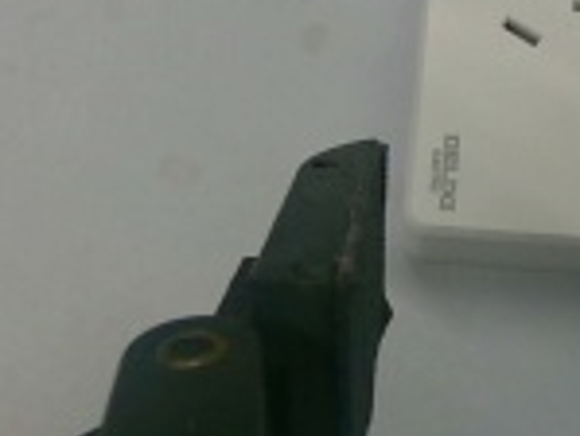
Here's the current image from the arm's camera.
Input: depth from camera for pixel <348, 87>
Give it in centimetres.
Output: 19.2
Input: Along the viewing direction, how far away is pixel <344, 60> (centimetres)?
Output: 19.4
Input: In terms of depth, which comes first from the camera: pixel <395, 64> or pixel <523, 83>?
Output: pixel <523, 83>
